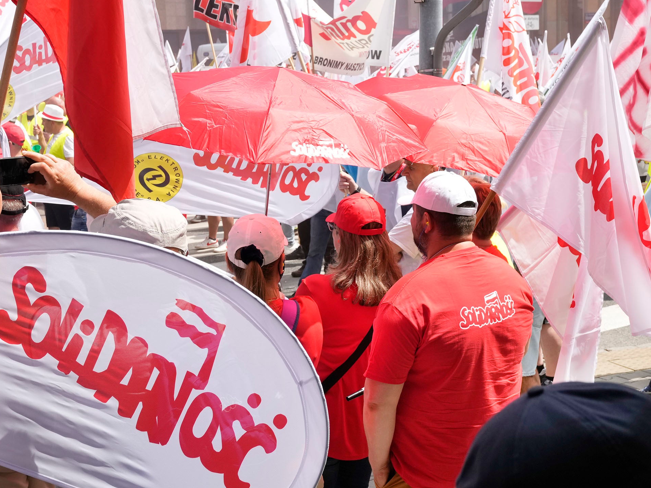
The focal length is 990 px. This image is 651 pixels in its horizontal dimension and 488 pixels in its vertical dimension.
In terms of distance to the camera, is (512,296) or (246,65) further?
(246,65)

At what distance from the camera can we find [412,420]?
11.2 feet

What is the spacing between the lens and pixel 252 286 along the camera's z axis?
10.9 ft

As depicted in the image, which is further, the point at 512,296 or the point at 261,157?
the point at 261,157

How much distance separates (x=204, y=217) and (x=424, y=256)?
12.0 meters

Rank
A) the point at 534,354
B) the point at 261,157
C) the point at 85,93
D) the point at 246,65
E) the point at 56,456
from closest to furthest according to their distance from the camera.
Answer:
the point at 56,456 → the point at 85,93 → the point at 261,157 → the point at 534,354 → the point at 246,65

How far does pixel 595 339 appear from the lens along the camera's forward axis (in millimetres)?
3521

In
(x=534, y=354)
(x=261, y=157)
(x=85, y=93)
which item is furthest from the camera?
(x=534, y=354)

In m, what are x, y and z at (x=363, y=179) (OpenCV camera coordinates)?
(0.32, -0.53, 8.15)

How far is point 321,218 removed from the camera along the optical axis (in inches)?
360

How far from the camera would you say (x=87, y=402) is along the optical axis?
234 cm

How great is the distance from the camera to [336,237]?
3883mm

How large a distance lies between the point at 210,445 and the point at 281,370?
0.24 metres

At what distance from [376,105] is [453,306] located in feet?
7.59

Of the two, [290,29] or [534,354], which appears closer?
[534,354]

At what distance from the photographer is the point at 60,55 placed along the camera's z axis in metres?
3.22

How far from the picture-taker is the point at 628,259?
3321 mm

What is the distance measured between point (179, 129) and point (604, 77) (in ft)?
6.59

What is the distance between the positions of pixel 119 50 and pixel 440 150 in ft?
8.84

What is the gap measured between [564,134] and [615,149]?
0.19 m

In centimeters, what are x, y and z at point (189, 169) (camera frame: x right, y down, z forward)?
(-76, -42, 560)

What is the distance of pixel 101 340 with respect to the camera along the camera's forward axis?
2346mm

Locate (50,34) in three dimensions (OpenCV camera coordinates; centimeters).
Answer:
(-87, -66, 320)
